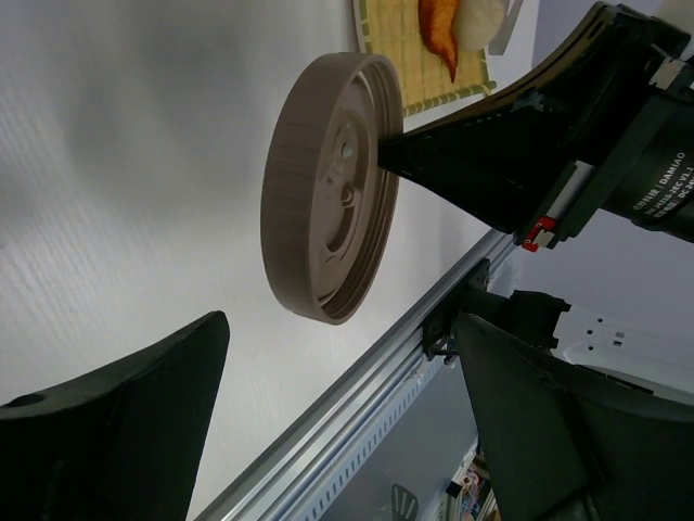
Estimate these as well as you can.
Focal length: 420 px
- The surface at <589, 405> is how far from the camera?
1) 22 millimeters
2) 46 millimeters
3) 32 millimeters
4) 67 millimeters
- 4
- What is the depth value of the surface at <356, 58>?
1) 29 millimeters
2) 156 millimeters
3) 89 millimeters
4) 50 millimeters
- 2
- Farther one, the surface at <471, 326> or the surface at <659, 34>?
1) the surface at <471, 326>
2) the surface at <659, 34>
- 2
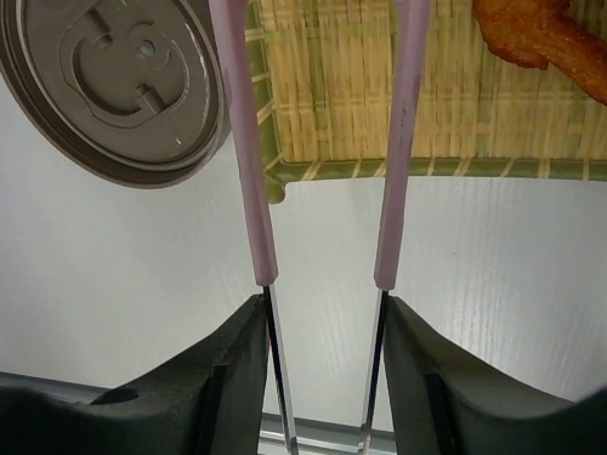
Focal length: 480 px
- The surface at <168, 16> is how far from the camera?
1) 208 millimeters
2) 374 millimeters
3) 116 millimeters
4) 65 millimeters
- 1
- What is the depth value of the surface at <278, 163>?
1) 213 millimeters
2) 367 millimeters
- 1
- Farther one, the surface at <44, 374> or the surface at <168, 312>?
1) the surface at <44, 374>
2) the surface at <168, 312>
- 1
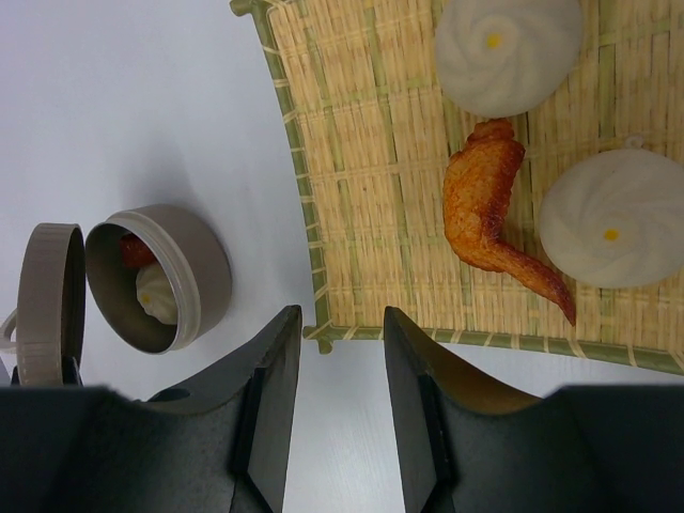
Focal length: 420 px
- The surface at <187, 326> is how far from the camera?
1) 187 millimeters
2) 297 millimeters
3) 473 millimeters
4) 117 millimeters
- 2
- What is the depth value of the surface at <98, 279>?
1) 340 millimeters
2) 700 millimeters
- 1
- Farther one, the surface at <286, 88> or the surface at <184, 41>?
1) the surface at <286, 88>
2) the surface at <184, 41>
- 2
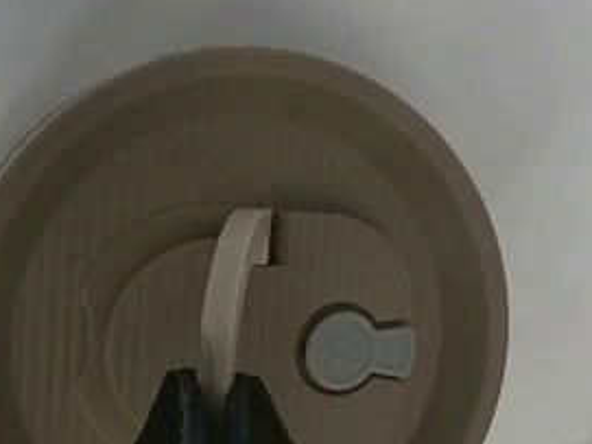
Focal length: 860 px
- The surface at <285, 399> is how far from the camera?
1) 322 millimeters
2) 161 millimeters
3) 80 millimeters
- 2
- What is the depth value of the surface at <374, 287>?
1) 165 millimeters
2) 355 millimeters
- 1
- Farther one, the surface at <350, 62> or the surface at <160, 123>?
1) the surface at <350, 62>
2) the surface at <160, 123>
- 1
